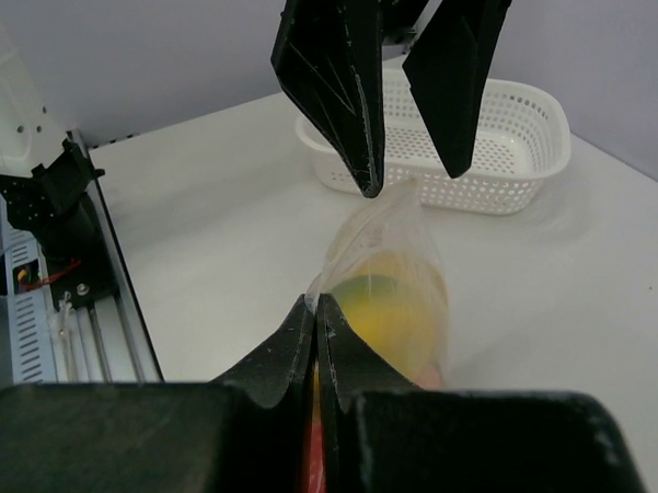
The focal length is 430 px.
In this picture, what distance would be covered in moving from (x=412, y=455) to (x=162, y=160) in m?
0.72

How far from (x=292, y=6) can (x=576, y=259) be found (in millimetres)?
477

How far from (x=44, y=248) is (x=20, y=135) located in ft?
0.52

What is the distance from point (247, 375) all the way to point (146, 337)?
0.43 meters

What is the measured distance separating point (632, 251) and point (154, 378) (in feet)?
1.88

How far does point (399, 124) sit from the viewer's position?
71.4 cm

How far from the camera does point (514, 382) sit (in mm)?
417

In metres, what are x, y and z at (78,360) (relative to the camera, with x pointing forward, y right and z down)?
(0.443, -0.262, 0.119)

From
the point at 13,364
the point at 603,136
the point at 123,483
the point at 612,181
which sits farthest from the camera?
the point at 603,136

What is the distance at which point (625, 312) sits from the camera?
466mm

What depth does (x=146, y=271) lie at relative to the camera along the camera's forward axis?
1.726 feet

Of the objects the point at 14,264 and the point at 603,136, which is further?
the point at 603,136

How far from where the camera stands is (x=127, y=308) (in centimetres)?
48.8

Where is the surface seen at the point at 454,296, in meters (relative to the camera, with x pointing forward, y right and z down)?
(0.488, 0.143, 0.056)

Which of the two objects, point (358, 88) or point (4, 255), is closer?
point (358, 88)

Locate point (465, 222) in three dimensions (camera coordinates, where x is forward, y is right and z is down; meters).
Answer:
(0.566, 0.181, -0.031)

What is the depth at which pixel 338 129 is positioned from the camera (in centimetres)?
20.6

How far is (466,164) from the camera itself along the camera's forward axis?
22.4 cm

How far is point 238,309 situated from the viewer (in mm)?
483

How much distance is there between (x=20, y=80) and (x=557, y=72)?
0.74 metres

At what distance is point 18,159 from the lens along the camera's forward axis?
16.02 inches

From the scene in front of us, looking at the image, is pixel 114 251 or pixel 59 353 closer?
pixel 59 353

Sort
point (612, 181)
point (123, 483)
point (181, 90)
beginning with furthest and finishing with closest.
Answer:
1. point (181, 90)
2. point (612, 181)
3. point (123, 483)
